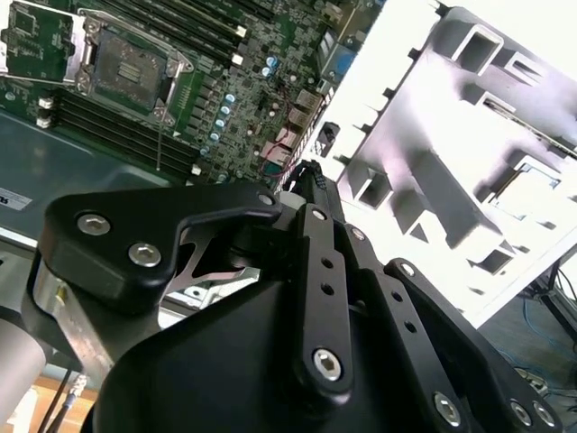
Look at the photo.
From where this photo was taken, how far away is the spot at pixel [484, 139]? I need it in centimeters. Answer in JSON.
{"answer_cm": 35.9}
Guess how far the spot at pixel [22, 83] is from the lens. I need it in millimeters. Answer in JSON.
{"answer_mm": 332}
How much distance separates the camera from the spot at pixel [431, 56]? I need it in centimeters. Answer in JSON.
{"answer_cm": 32.1}
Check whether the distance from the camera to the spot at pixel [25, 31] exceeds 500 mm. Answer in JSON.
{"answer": false}
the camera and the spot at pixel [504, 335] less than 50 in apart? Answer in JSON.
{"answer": false}
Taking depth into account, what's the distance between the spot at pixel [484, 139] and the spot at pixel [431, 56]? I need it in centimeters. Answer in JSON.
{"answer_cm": 10.4}
